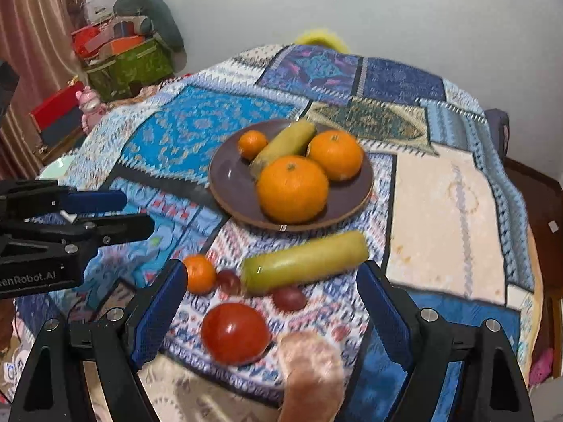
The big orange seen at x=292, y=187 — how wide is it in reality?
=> 0.066 meters
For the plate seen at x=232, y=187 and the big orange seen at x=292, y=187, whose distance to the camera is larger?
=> I think the plate.
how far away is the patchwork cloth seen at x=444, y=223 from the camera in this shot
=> The depth is 0.240 meters.
